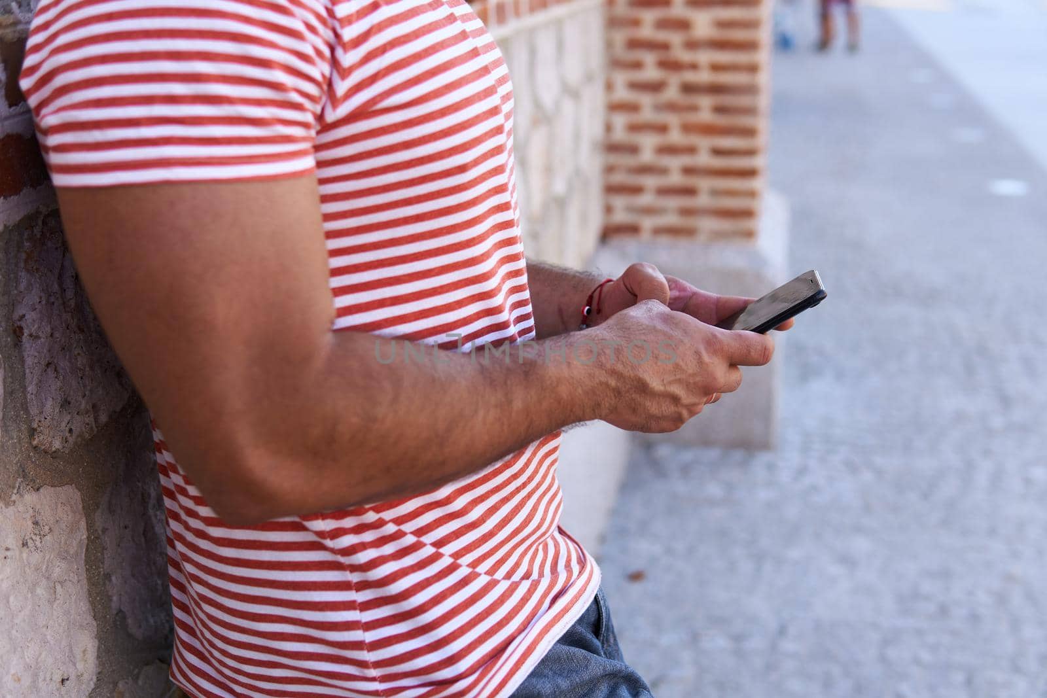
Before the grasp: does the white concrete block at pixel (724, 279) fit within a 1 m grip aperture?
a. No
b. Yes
b.
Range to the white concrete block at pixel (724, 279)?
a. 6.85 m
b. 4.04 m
b.
